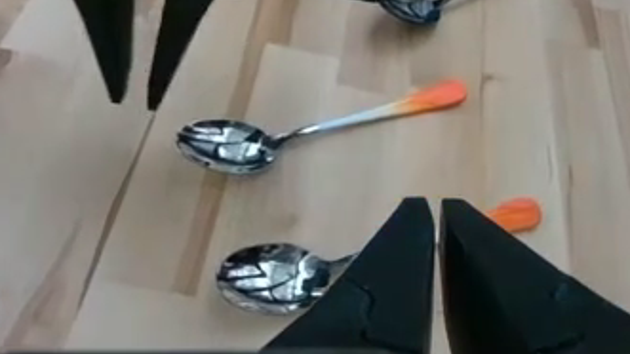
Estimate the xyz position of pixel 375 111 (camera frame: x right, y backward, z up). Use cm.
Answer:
(3.4, -34.1, 3.7)

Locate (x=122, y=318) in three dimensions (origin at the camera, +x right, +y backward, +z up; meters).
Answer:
(-0.077, -0.268, -0.057)

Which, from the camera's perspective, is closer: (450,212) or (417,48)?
(450,212)

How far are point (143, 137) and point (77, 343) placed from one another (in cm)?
10.1

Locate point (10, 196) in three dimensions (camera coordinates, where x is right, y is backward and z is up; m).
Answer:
(-0.134, -0.289, -0.008)

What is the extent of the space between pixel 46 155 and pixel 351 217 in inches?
5.75

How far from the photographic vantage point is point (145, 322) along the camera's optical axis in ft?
0.881

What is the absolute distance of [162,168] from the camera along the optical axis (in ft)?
1.007

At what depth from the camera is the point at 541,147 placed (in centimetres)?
34.7

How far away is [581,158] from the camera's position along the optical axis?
0.347 meters

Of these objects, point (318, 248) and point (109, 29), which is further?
point (318, 248)

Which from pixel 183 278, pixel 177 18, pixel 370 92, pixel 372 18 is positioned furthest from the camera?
pixel 372 18

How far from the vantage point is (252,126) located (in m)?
0.317

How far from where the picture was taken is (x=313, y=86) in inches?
13.65

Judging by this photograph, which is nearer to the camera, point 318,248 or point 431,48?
point 318,248

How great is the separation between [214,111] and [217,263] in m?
0.085

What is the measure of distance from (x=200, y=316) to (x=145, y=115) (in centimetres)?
10.9

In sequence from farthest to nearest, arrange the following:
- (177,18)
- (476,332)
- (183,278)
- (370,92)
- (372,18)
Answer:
(372,18) → (370,92) → (183,278) → (177,18) → (476,332)

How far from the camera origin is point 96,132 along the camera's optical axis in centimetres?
31.2

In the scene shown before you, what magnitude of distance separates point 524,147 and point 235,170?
0.165 metres

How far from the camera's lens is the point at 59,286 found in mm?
272

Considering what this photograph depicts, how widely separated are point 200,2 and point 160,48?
29 mm

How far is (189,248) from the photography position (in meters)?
0.288
